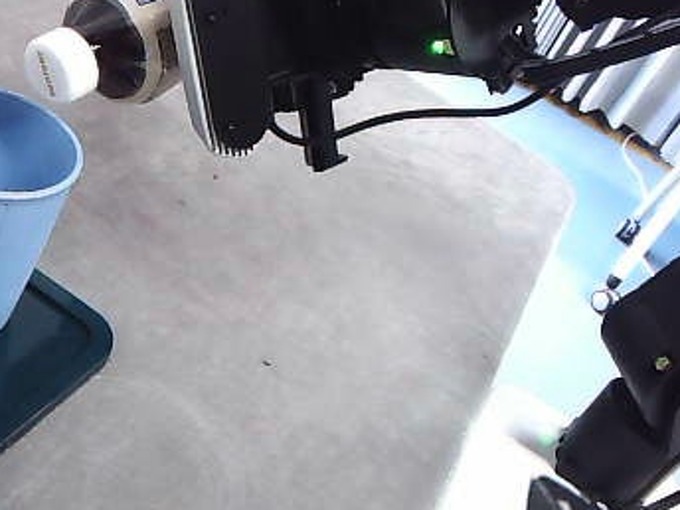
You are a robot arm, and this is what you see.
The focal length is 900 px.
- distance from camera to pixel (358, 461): 20.6 inches.
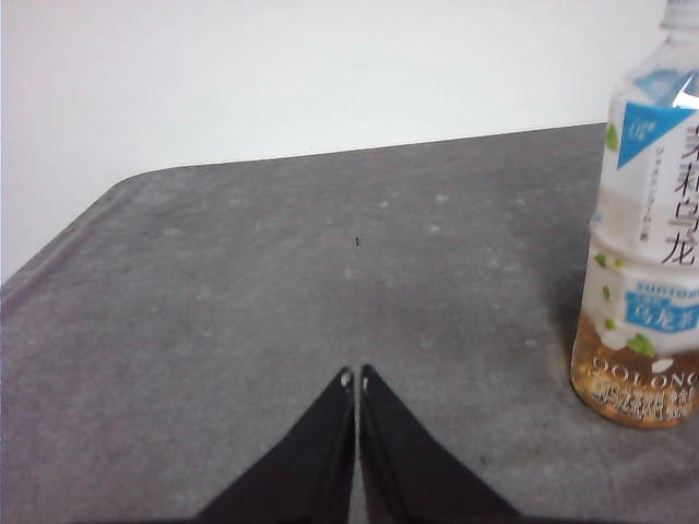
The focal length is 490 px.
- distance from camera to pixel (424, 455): 3.2 inches.
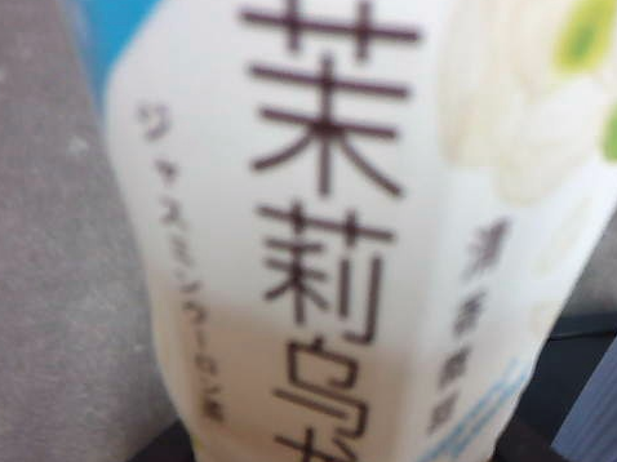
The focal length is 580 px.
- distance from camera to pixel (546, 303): 2.4 inches.
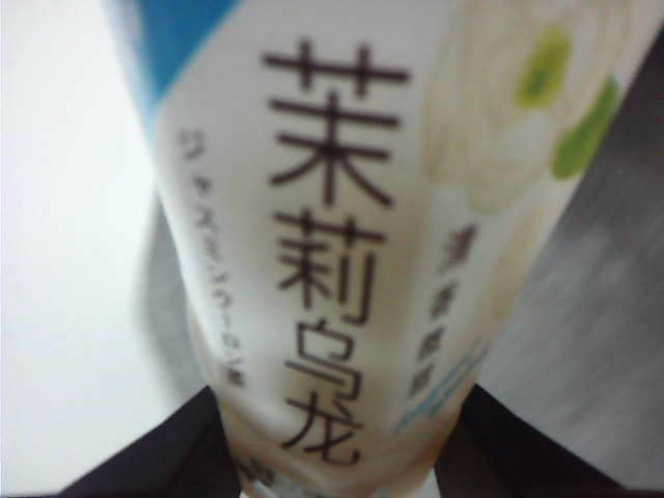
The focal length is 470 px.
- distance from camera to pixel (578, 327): 9.2 inches.
